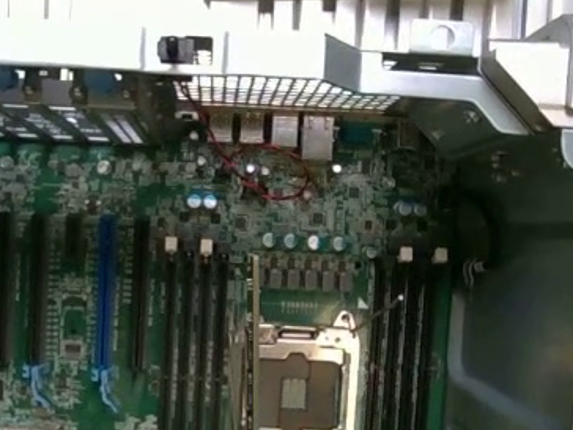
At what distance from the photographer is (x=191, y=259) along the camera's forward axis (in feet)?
1.202

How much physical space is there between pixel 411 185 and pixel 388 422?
0.145 metres

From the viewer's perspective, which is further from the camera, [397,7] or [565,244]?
[397,7]

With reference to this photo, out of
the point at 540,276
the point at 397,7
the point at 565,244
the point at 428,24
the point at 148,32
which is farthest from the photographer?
the point at 397,7

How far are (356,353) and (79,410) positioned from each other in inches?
6.80

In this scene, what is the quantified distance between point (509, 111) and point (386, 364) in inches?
7.22

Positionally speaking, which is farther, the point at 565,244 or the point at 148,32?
the point at 565,244

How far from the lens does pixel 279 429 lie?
370 millimetres

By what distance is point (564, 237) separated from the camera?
0.272m

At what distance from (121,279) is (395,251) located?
0.166m

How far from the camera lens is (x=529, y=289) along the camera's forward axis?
301 millimetres

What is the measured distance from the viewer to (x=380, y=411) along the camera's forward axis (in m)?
0.378

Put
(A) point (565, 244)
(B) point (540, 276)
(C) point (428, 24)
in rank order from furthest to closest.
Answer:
(B) point (540, 276) > (A) point (565, 244) > (C) point (428, 24)

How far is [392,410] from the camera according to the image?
37.8 cm

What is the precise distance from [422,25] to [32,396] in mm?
293

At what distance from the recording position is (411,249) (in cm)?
36.7

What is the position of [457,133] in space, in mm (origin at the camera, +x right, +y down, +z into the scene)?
(77, -37, 299)

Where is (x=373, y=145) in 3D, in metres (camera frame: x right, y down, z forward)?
(0.051, -0.041, 0.386)

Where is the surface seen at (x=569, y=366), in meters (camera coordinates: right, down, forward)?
(0.110, 0.060, 0.252)

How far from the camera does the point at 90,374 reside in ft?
1.176

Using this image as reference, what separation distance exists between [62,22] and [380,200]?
225mm

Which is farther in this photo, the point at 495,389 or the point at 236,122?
the point at 236,122

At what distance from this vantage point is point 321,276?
0.377 metres
